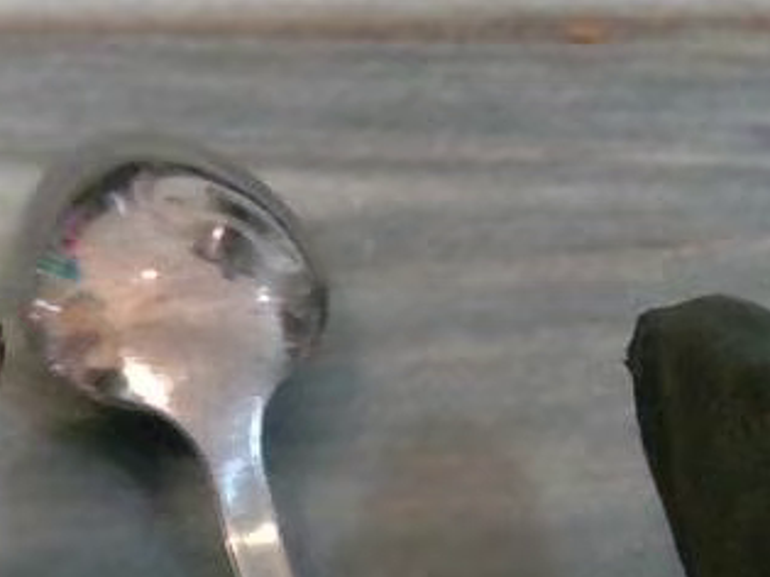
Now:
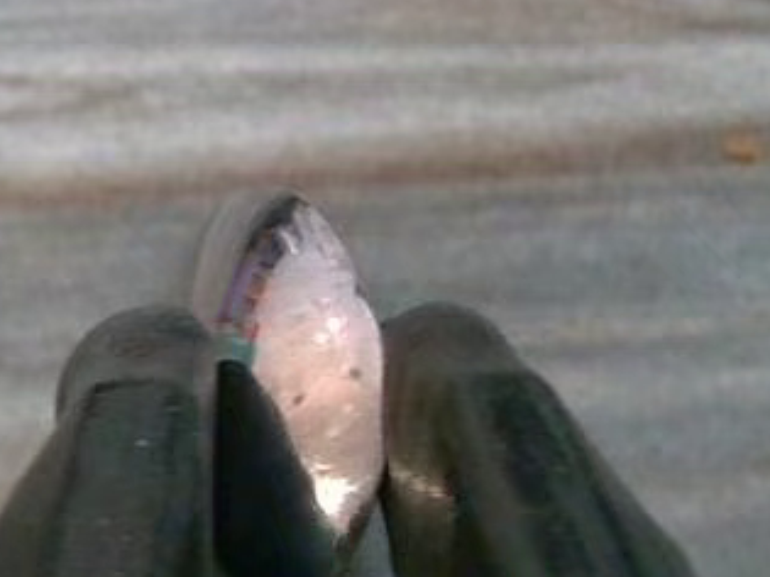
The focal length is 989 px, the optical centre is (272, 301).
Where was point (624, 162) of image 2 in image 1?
[487, 35]
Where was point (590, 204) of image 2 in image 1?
[455, 63]
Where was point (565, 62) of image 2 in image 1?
out of view
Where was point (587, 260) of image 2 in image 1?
[449, 103]
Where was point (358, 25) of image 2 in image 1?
out of view
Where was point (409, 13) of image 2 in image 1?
out of view
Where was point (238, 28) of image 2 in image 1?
out of view
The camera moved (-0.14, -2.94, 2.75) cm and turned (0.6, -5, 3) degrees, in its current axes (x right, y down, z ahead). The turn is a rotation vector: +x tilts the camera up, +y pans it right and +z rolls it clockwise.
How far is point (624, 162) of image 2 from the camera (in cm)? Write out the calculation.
Same point in image 1: (487, 35)
Lens distortion: small
With the camera's turn undone = (487, 35) rotated by (-0.6, 5, -3) degrees = (564, 27)
Shift in y = 27 - 162 = -135 px
Pixels from centre = 27 - 301 = -274 px
Depth = (focal length · move down - pixels from centre · move ahead) / shift = (989 · (-2.94) - (-274) · 2.75) / (-135) = (-2907.66 - (-753.5)) / (-135) = -2154.16 / (-135) = 16.0 cm
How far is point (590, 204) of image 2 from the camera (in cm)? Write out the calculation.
Same point in image 1: (455, 63)
Lens distortion: small
With the camera's turn undone = (455, 63) rotated by (-0.6, 5, -3) degrees = (533, 58)
Shift in y = 58 - 204 = -146 px
Pixels from centre = 58 - 301 = -243 px
Depth = (focal length · move down - pixels from centre · move ahead) / shift = (989 · (-2.94) - (-243) · 2.75) / (-146) = (-2907.66 - (-668.25)) / (-146) = -2239.41 / (-146) = 15.3 cm
